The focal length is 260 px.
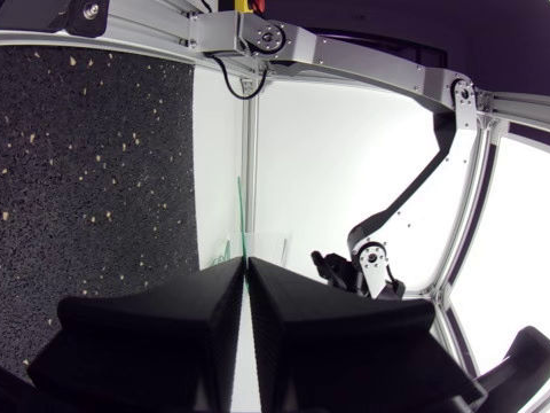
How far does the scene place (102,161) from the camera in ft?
0.65

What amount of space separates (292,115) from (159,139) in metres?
0.51

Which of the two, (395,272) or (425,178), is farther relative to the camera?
(395,272)

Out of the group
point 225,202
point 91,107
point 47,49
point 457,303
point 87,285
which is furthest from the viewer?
point 457,303

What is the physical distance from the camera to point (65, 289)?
0.530ft

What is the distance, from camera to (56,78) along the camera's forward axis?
124mm

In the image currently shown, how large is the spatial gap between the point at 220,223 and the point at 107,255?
401mm

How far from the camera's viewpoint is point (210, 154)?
0.50 m

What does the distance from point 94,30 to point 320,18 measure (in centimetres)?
257.1

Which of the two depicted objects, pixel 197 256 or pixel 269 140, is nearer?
pixel 197 256

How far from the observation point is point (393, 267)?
859mm

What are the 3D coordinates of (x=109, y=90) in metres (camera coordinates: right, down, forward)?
(-0.151, -0.107, 0.187)

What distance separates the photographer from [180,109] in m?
0.33

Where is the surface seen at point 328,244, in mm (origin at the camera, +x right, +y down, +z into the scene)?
(181, 130, 865)

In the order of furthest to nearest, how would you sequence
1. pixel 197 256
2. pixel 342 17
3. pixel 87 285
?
pixel 342 17
pixel 197 256
pixel 87 285

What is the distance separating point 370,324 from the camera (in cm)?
4.0

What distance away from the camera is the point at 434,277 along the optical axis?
0.85m

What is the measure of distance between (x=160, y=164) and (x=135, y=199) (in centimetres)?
6.3

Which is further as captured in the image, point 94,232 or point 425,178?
point 425,178

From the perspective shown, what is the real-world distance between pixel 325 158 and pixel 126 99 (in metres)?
0.62

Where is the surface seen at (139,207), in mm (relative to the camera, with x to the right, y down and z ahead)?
(-154, 2, 269)

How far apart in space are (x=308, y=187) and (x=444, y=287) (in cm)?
65.9

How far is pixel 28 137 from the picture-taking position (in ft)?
0.37
